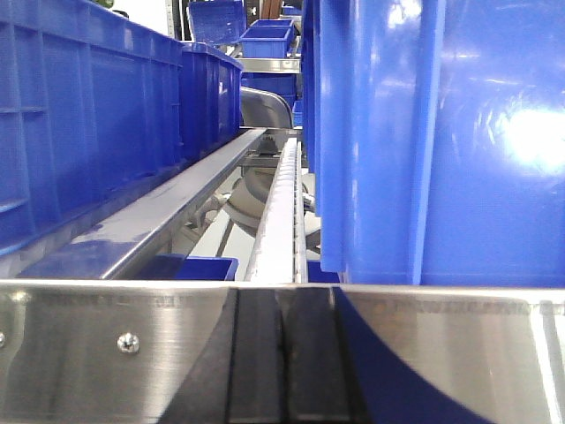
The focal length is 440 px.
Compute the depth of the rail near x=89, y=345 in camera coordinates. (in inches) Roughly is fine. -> 8 in
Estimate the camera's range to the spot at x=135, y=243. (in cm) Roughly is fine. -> 28 cm
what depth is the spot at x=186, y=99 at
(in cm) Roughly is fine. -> 63 cm
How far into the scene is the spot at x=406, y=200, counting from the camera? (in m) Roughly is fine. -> 0.20 m
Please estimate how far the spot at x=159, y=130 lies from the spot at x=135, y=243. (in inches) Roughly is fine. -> 10 in
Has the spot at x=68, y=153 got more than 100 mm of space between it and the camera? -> yes
